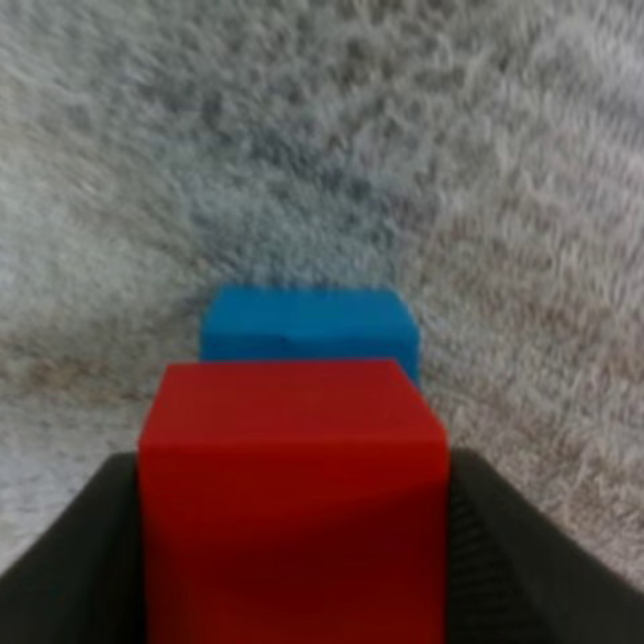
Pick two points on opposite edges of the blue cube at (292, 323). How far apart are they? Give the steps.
Physical size ≈ 4.1 cm
Edges: (203, 314), (419, 338)
Size in pixels = sqrt((419 - 203)^2 + (338 - 314)^2) = 217 px
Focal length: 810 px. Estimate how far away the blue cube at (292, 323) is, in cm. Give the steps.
Depth = focal length * physical size / size in pixels = 810 * 4.1 / 217 = 15.3 cm
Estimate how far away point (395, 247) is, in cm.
18.1
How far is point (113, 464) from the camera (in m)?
0.12
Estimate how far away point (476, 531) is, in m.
0.10
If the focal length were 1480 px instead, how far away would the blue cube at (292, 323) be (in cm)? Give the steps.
Depth = focal length * physical size / size in pixels = 1480 * 4.1 / 217 = 28.0 cm
